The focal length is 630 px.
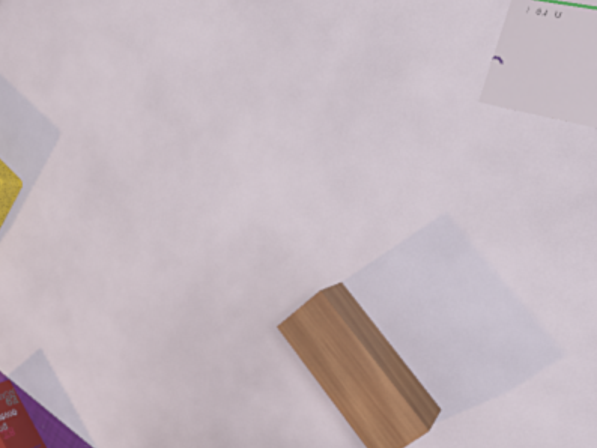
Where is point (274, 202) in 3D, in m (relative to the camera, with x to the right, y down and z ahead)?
(-0.013, -0.011, 0.326)

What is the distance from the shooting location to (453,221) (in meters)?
0.293

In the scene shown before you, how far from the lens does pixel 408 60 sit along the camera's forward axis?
29.8cm

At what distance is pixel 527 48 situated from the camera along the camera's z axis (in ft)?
0.915

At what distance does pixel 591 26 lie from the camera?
269 mm

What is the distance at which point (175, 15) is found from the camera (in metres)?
0.343

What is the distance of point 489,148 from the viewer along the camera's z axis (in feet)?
0.938

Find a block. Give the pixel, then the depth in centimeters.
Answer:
(360,372), 27.9 centimeters

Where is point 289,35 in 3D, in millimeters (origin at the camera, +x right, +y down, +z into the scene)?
(-5, -92, 319)

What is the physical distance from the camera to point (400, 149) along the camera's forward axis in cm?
30.0

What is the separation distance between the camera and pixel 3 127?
0.394 metres
